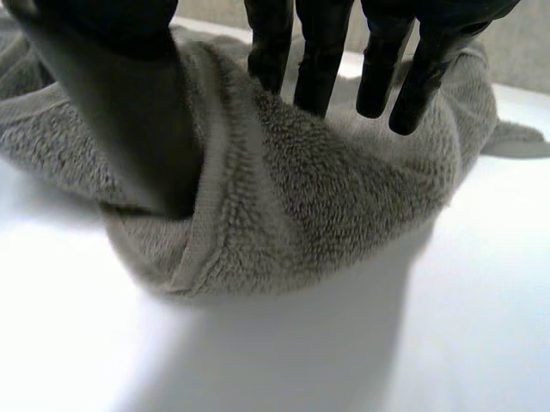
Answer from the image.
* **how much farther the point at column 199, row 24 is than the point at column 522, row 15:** 217 millimetres
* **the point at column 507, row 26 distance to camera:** 580 millimetres
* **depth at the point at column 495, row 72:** 616 millimetres
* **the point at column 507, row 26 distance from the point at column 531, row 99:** 142 millimetres
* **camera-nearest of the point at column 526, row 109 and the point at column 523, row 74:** The point at column 526, row 109
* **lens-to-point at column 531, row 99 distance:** 549 millimetres
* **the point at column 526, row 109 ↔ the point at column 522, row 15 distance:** 200 millimetres
